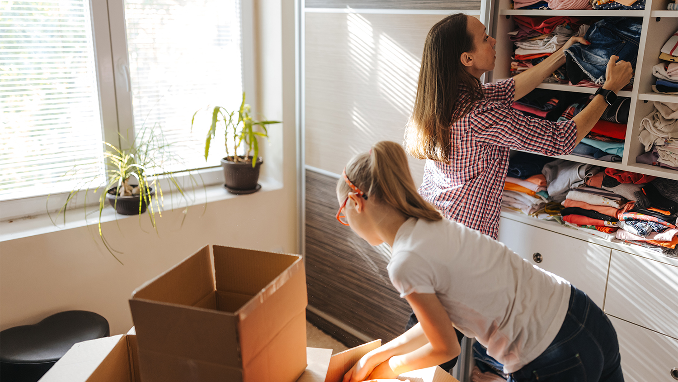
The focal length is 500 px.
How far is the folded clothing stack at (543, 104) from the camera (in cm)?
181.9
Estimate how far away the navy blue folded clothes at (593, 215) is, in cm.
170.4
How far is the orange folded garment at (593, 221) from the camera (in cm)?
169.9
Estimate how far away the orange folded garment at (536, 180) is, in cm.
182.3
